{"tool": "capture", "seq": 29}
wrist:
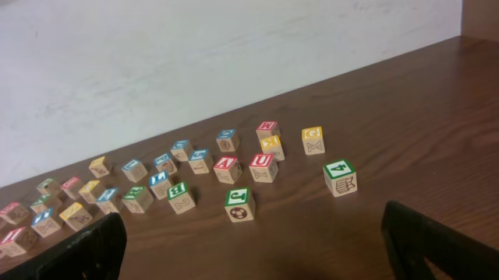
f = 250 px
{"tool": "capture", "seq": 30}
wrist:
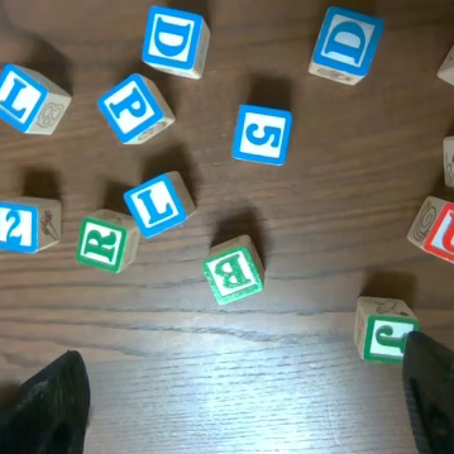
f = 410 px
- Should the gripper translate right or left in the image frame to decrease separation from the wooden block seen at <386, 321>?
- right
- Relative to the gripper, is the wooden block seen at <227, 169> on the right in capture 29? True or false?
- false
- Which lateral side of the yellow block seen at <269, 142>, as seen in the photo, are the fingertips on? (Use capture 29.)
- left
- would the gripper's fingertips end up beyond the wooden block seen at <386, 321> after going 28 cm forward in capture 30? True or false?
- true
